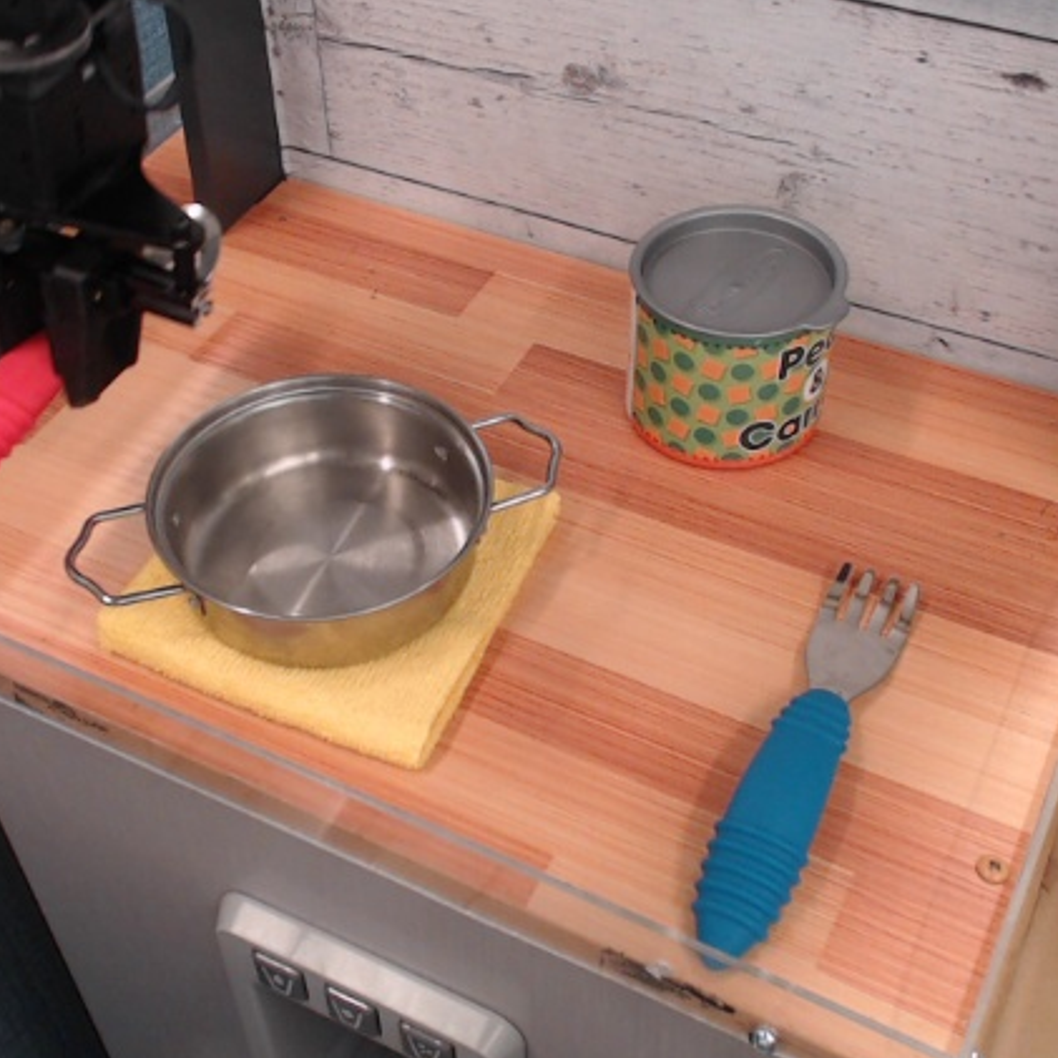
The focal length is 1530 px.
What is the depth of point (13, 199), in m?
0.404
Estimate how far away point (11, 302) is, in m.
0.441
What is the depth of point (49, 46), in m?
0.374
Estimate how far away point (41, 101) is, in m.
0.381
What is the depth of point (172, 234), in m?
0.399
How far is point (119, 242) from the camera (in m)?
0.415
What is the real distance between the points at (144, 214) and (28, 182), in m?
0.030
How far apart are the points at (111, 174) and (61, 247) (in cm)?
2.5
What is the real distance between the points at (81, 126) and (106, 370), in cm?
7.7
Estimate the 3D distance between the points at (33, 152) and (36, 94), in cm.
1.6
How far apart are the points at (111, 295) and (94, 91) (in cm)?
5.4
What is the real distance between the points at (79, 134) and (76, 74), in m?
0.016
